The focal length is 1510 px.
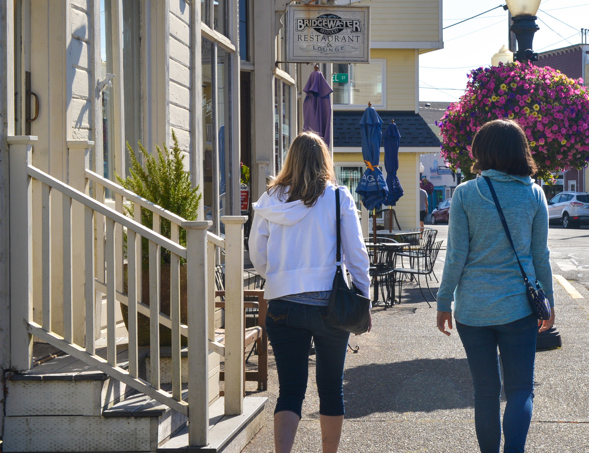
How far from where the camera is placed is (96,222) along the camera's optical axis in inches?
401

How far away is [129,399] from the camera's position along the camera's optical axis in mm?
8349

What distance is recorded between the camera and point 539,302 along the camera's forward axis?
7.00 metres

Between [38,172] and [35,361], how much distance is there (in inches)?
53.0

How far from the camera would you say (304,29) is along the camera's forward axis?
19.1 meters

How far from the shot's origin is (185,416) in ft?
29.0

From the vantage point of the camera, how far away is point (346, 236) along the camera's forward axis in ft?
24.5

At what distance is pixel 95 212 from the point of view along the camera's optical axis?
10.1m

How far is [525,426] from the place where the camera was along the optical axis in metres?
7.03

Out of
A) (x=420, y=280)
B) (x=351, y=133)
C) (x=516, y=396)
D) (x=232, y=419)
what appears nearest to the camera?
(x=516, y=396)

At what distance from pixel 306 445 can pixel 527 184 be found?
2562 mm

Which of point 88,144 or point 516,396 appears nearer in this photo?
point 516,396

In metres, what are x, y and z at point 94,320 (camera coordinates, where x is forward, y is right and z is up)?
(7.95, -1.05, -0.49)

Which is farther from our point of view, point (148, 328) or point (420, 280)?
point (420, 280)

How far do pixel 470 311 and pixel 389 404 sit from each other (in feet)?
12.6

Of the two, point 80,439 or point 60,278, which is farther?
point 60,278

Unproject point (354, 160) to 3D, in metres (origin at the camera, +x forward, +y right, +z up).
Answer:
(46.43, 1.83, 2.03)

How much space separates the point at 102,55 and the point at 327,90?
8.07m

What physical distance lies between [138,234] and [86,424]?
1301 mm

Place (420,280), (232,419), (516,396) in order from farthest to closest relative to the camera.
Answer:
(420,280)
(232,419)
(516,396)

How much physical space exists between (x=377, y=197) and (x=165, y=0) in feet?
32.3

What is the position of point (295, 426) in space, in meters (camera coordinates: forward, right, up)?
(7.40, 0.00, -0.98)

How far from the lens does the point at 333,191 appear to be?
24.9ft
